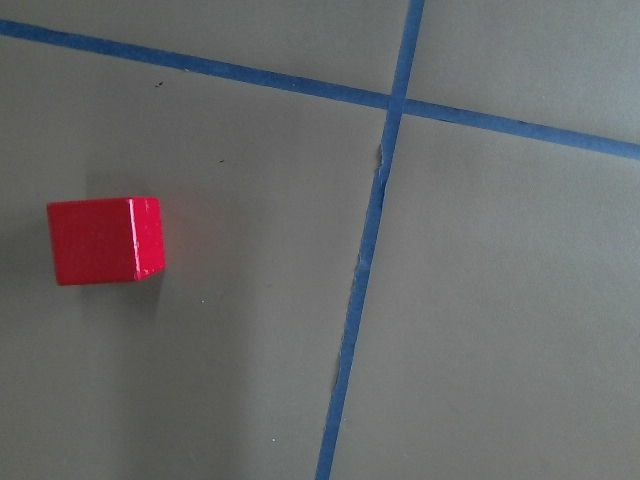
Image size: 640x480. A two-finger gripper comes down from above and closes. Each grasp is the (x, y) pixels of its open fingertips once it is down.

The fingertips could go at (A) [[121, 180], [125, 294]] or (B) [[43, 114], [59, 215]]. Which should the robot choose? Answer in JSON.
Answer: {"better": "A", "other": "finger_hits_object"}

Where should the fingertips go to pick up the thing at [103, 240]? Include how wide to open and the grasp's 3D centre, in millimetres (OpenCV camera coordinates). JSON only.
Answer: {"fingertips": [[109, 171], [117, 303]], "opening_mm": 86, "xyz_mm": [-134, 0, 300]}

